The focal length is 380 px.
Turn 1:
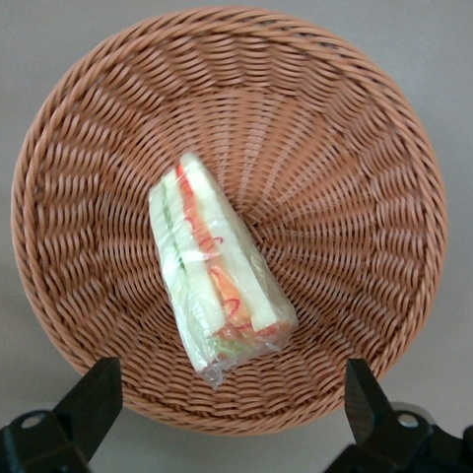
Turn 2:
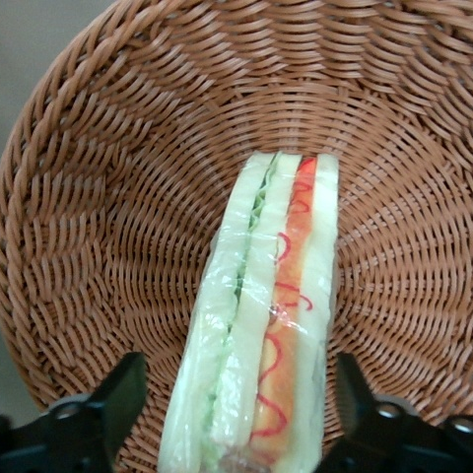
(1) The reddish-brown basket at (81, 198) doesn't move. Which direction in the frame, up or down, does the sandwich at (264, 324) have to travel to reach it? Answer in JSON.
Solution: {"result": "up"}
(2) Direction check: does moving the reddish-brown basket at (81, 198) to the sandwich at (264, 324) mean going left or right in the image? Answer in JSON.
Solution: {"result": "right"}
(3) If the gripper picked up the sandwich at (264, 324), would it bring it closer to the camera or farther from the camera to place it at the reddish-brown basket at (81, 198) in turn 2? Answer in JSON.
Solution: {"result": "farther"}
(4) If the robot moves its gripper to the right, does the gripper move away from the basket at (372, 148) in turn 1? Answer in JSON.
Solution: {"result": false}
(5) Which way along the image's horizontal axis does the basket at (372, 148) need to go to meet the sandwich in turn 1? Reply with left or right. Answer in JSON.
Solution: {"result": "left"}
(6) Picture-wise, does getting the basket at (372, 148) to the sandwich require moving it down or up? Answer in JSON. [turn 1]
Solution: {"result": "down"}
